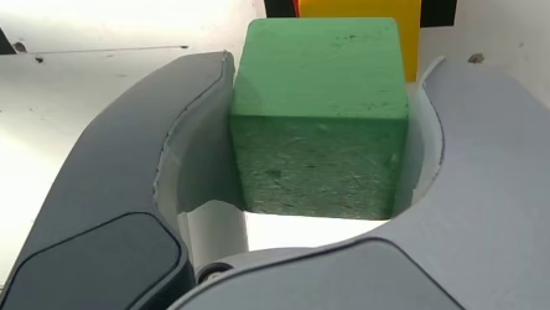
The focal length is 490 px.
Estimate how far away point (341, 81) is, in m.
0.107
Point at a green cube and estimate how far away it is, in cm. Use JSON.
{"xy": [318, 113], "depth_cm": 10.1}
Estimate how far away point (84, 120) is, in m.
0.351
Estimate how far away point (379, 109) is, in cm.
10.0
